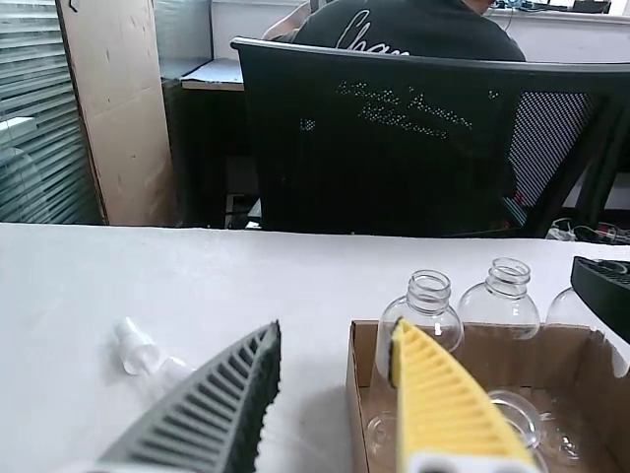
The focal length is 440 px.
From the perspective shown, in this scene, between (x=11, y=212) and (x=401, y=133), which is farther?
(x=11, y=212)

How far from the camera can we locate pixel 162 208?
1728 mm

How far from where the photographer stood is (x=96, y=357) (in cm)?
38.3

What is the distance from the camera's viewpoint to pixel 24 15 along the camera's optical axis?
1.03 m

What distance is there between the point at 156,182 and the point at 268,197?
38.88 inches

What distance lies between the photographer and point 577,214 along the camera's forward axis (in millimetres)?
2138

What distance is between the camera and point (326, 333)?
1.382 feet

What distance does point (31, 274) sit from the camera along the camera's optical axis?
49.8cm

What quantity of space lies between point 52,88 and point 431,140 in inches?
39.67

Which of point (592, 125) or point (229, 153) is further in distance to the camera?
point (229, 153)

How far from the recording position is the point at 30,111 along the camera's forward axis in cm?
108.9

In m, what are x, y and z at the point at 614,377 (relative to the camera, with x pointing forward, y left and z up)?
(0.301, -0.203, -0.094)

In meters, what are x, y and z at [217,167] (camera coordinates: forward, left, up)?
(2.213, 0.489, 0.360)

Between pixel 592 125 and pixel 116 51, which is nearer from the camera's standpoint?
pixel 592 125

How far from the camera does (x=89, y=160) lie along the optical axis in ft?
4.18

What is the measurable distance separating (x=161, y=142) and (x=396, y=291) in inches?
55.87

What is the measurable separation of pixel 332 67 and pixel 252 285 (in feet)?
1.09

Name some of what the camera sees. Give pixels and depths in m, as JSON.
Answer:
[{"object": "black chair", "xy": [394, 129], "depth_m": 0.667}]
